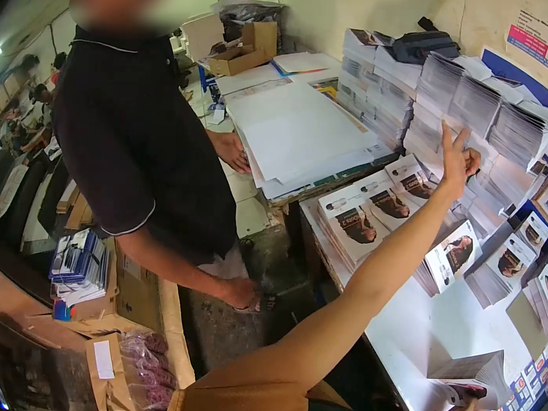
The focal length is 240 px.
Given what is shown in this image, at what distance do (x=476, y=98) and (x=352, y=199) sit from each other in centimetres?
36.5

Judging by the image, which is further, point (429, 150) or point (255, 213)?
point (255, 213)

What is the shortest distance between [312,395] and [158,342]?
915mm

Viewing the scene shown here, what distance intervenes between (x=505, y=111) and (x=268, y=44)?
1.373 m

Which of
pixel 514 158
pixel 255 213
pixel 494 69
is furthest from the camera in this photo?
pixel 255 213

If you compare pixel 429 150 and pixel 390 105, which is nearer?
pixel 429 150

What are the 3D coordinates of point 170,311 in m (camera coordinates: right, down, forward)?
(-0.590, 0.569, 1.144)

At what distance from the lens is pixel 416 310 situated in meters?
0.431

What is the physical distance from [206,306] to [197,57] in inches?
72.37

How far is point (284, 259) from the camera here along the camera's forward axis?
51.14 inches

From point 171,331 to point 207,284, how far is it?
870 millimetres

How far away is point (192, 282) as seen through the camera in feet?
1.482

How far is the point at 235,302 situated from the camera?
57.0cm

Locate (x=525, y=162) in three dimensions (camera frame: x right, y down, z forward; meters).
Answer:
(0.455, -0.084, 0.250)

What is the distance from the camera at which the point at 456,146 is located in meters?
0.353

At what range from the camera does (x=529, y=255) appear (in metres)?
0.321

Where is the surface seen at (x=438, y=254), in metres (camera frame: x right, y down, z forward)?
(0.339, 0.105, 0.408)

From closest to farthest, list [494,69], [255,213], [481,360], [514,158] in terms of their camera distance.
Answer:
1. [481,360]
2. [514,158]
3. [494,69]
4. [255,213]

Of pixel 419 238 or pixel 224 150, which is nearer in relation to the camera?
pixel 419 238

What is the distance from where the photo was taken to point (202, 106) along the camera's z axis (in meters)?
2.866

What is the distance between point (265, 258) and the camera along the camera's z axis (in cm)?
142.5

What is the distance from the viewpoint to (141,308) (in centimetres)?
99.1

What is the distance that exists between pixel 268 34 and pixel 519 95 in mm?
1350
